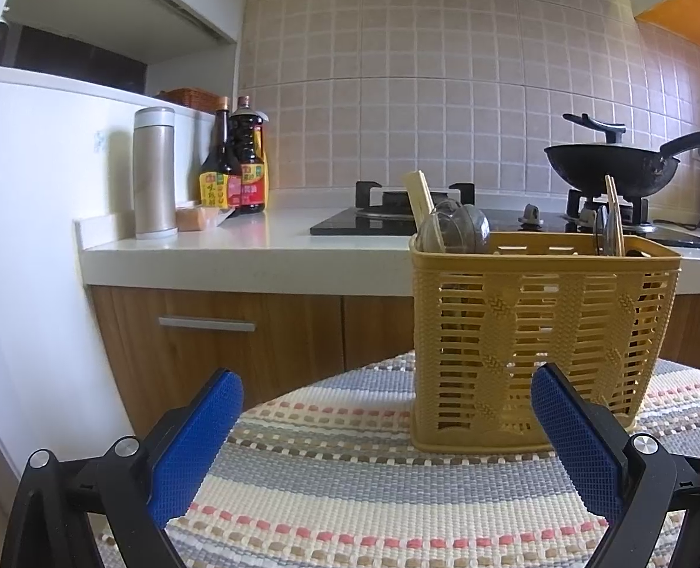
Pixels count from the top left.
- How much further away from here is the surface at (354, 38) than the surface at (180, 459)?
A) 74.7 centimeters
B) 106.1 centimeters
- A
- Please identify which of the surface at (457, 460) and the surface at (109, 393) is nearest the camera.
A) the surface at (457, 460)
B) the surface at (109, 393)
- A
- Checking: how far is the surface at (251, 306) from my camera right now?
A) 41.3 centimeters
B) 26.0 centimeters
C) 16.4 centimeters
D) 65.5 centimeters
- A
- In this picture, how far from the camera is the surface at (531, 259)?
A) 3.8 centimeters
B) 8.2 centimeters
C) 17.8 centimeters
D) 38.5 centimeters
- C
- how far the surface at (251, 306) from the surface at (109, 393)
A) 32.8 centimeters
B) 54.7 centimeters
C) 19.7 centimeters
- A
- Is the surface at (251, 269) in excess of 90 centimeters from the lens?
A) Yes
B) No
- B
